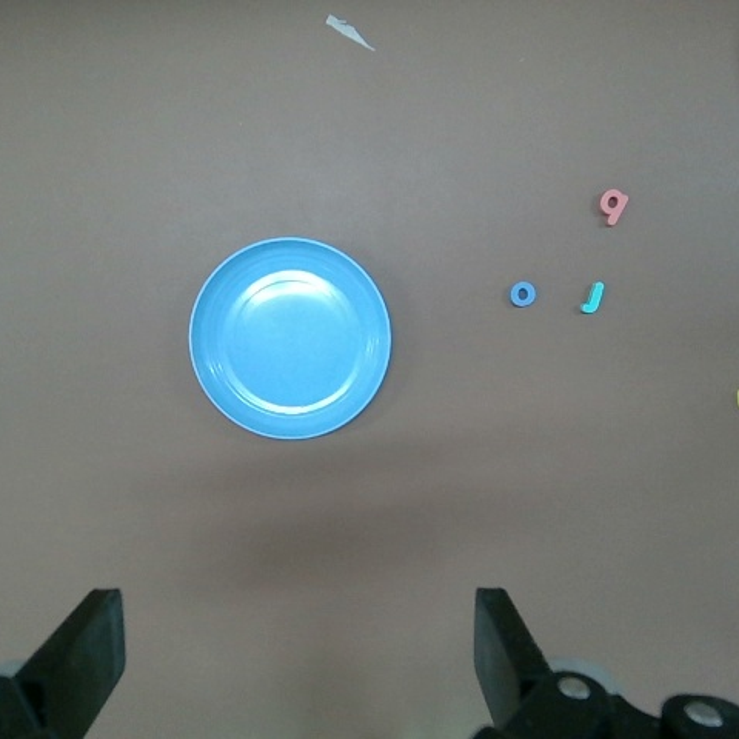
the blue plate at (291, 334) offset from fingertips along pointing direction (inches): 17.4
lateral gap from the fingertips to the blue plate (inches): left: 1.5
